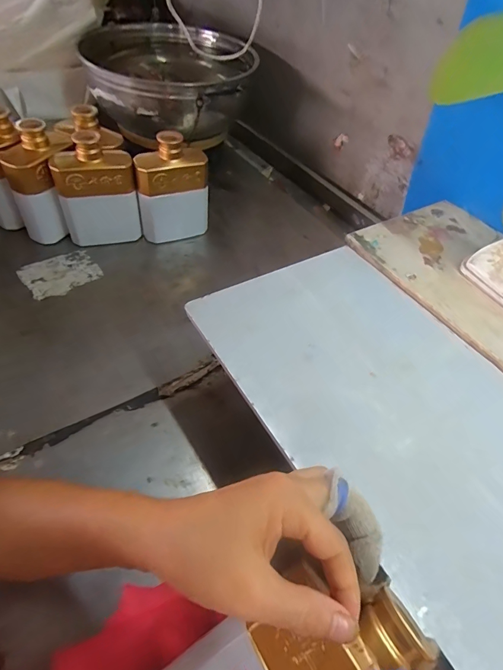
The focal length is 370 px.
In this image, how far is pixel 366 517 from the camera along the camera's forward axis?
0.697ft

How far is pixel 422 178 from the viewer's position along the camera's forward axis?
1.903ft

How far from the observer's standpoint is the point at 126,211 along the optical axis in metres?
0.59

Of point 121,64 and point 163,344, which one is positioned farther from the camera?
point 121,64

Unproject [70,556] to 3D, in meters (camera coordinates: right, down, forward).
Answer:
(-0.116, 0.142, 0.236)

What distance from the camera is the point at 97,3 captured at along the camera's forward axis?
27.08 inches

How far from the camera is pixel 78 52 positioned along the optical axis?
0.71 m

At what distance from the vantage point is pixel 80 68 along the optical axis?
0.77m

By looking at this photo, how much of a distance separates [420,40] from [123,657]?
75.5 cm

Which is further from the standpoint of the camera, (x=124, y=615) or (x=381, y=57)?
(x=381, y=57)

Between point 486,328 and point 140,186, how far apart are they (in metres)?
0.50

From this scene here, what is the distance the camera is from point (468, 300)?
42.1 cm

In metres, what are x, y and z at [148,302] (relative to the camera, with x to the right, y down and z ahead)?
(-0.156, -0.049, 0.554)

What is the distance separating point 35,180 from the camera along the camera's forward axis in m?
0.55

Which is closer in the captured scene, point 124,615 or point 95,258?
point 124,615

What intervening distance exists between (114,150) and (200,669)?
632 millimetres

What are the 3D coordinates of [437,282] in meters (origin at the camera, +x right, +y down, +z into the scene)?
(0.222, -0.063, 0.437)

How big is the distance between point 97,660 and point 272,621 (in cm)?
18.9

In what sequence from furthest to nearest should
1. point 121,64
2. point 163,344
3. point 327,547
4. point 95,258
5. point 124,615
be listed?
1. point 121,64
2. point 95,258
3. point 163,344
4. point 124,615
5. point 327,547

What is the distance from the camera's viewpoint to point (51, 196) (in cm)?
56.2

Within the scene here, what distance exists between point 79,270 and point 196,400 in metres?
0.30

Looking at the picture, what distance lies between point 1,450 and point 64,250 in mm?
350

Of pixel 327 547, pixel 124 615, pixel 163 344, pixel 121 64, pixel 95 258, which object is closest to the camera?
pixel 327 547
